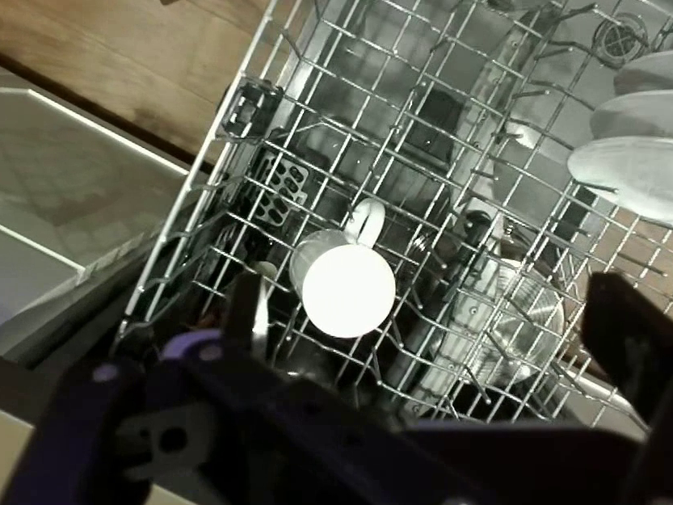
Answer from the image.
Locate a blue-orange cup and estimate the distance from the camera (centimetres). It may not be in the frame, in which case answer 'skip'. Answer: skip
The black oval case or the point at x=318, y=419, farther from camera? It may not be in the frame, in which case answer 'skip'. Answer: skip
Point to a white cup, then give the depth in centimetres. It may not be in the frame, in which case answer 'skip'. Answer: x=348, y=291, 52cm
